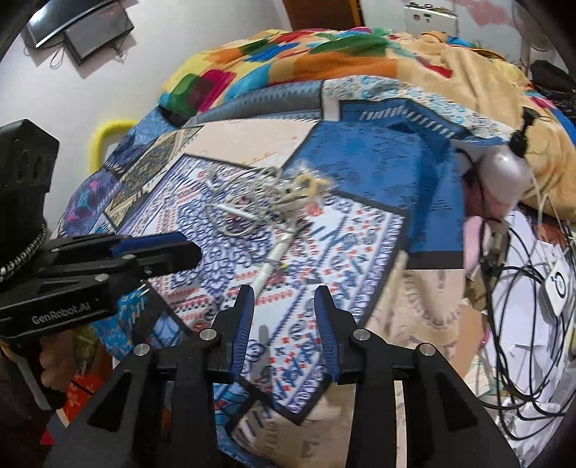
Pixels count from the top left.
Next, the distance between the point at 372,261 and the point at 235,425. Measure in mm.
157 millimetres
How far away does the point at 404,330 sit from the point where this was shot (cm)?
14.2 centimetres
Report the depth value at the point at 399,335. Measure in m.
0.139 metres
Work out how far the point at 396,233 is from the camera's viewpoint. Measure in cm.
15.2 centimetres
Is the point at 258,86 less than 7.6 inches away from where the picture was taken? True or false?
False
